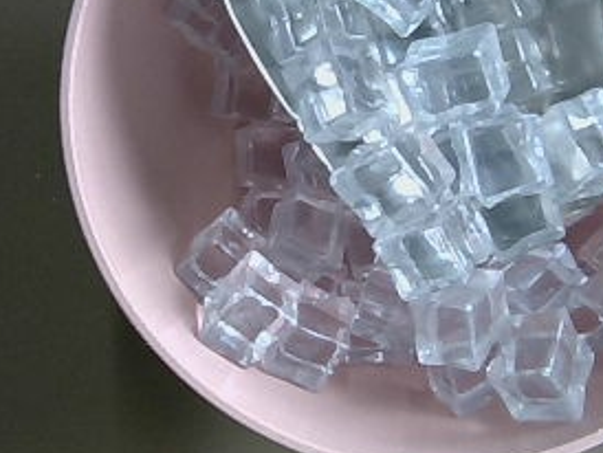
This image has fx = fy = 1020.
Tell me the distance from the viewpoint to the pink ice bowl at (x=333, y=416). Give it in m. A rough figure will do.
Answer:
0.29 m
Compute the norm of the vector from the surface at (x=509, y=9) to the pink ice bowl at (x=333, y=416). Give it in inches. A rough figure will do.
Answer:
5 in
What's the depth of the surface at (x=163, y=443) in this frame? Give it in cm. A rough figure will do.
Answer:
36 cm
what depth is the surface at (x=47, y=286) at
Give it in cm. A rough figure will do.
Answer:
37 cm
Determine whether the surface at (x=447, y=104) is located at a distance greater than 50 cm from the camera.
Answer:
No
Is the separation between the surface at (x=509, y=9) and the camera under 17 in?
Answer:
Yes
